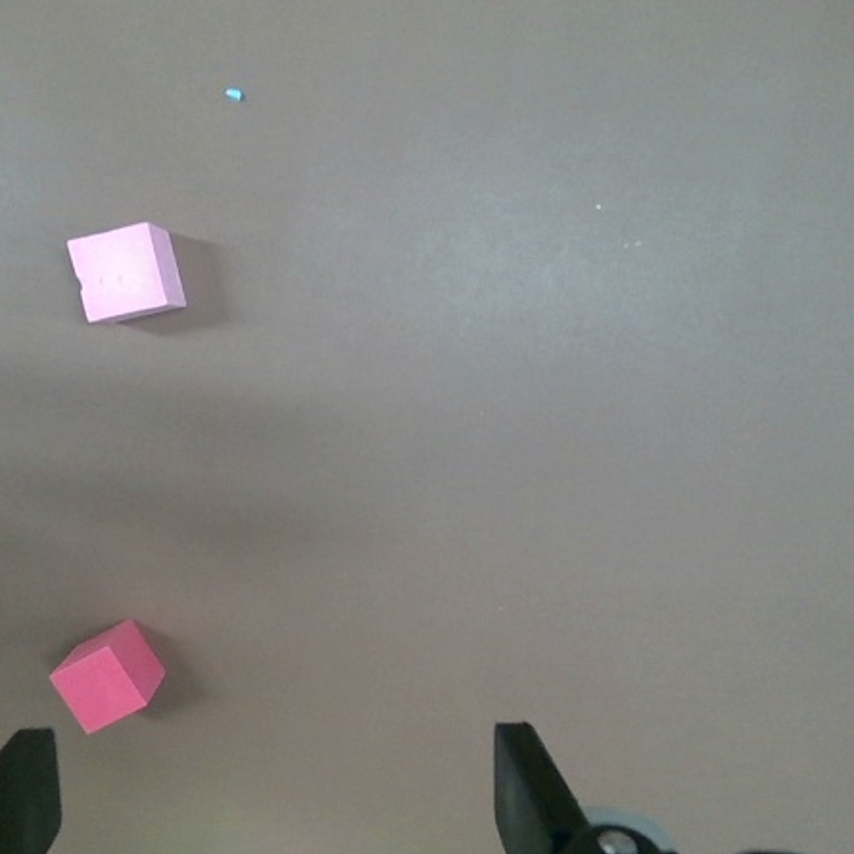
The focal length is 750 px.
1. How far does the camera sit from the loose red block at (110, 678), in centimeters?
59.9
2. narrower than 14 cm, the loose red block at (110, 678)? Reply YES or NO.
YES.
